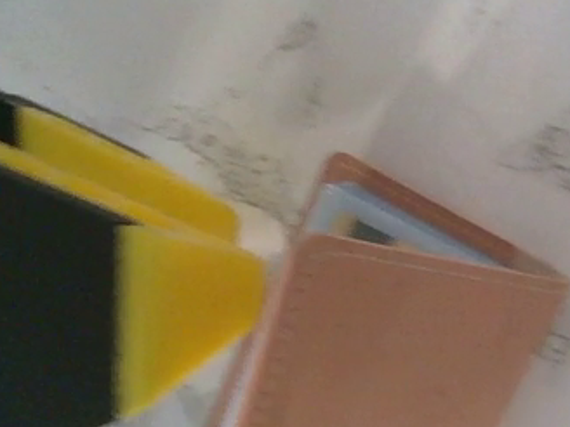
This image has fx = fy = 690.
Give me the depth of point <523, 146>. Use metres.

0.168

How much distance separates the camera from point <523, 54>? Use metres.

0.171

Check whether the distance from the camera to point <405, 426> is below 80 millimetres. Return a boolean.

False

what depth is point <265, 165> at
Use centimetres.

21.6

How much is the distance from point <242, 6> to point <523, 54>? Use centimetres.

9.4

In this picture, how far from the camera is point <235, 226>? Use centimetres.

19.3

